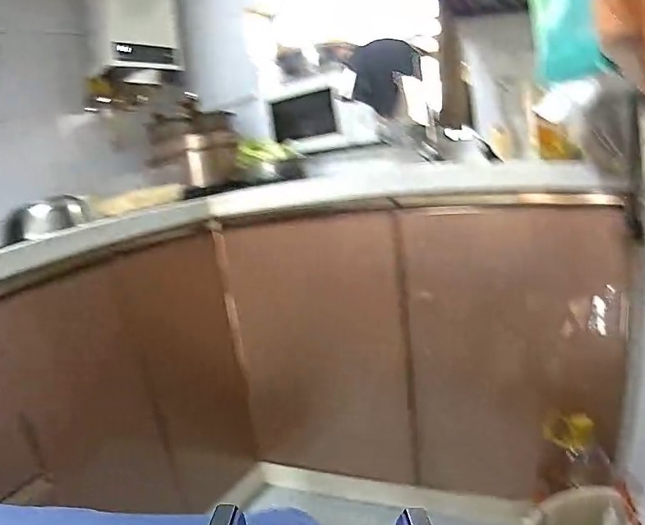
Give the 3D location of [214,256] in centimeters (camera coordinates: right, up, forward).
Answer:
(-25.3, 2.0, 119.1)

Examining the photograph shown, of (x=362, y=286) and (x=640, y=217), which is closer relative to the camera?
(x=640, y=217)

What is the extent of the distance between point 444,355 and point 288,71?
44.16 inches

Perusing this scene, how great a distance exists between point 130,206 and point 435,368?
0.792 metres

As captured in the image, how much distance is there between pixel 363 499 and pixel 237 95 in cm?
137.3

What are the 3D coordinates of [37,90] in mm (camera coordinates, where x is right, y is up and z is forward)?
(-851, 582, 1330)

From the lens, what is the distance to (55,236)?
794mm

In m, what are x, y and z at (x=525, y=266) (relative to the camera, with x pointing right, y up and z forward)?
(0.373, 0.007, 0.890)

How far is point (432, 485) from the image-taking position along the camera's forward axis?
1.062 metres

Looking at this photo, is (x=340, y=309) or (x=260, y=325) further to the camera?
(x=260, y=325)

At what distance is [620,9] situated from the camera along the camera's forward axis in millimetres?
499

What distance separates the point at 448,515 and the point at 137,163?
147.7 centimetres

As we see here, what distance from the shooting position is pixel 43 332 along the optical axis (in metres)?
0.773

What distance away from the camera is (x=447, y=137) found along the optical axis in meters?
1.355

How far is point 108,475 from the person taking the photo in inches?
33.55

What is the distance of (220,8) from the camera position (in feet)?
5.516

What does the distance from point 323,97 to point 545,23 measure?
970 mm

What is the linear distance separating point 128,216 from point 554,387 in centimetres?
89.6

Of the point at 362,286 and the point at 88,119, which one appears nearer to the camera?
the point at 362,286

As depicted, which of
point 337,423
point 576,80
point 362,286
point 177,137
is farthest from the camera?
point 177,137

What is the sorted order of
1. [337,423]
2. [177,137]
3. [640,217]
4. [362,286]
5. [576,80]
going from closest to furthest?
[576,80] → [640,217] → [362,286] → [337,423] → [177,137]

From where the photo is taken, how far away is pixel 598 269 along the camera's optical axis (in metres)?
0.825

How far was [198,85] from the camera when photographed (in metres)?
1.774
